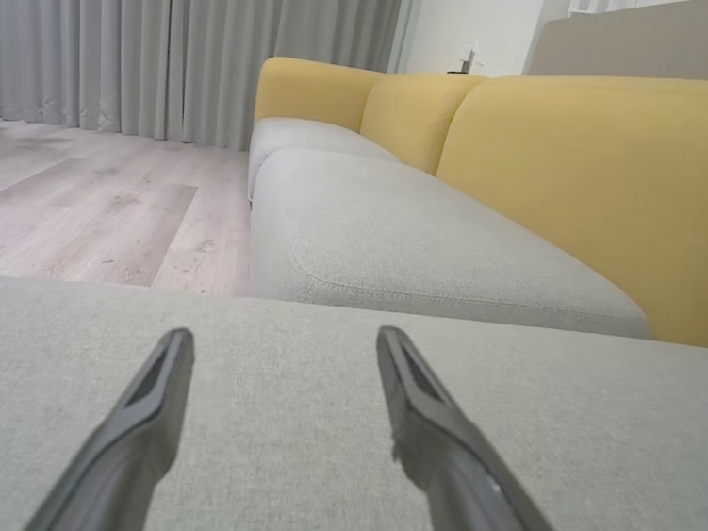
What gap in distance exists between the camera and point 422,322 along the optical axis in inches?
17.16

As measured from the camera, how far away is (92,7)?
3.01m

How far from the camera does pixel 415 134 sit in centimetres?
189.3

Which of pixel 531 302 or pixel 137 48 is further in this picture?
pixel 137 48

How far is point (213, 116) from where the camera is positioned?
3433mm

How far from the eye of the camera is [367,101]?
271.6 centimetres

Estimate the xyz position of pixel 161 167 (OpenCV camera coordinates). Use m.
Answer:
(-1.081, -0.558, 2.528)

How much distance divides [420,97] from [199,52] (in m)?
2.11

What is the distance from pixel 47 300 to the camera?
33.6cm

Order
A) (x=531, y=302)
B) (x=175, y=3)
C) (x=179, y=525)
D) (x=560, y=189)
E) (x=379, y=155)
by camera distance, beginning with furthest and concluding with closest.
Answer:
(x=175, y=3)
(x=379, y=155)
(x=560, y=189)
(x=531, y=302)
(x=179, y=525)

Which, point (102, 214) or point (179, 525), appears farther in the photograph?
point (102, 214)

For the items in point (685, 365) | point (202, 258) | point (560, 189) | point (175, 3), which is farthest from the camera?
point (175, 3)

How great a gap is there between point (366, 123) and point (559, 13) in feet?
3.62

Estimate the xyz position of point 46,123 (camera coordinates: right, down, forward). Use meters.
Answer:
(-2.243, -1.062, 3.165)

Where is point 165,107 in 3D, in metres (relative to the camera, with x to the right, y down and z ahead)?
(-1.383, -1.170, 3.329)

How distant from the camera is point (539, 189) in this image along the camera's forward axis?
1114 millimetres

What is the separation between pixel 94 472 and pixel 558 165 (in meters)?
1.14

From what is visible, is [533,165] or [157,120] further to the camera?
[157,120]

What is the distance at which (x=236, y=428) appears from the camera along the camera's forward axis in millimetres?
236

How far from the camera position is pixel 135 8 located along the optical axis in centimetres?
308.2

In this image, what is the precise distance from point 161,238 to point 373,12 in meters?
2.69

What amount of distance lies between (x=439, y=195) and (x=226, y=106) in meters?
2.78

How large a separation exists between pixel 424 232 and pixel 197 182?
1865 millimetres
